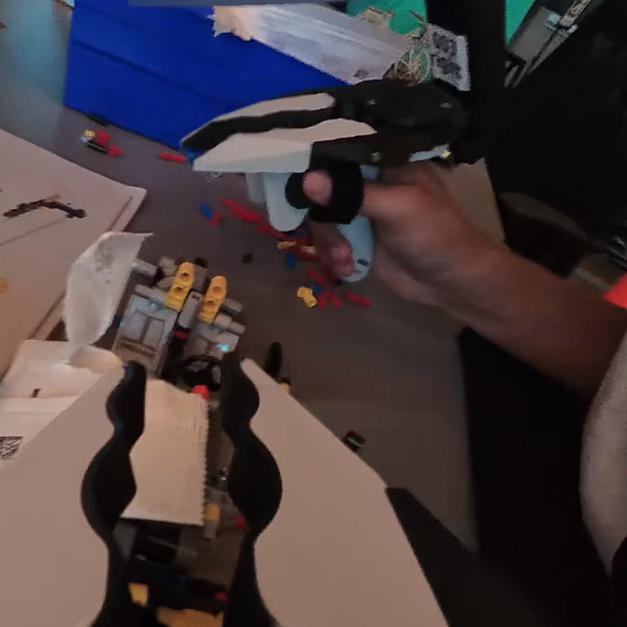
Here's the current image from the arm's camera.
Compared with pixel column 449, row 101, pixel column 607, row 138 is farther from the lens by 0.941 metres.
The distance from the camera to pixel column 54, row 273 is 0.310 metres.
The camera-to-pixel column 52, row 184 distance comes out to 0.383 metres.
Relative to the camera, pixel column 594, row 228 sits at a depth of 1.246 metres.
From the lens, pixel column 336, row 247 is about 0.413 metres away.
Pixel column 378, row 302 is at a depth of 0.485 metres.
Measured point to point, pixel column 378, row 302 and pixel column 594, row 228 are 0.892 metres apart.
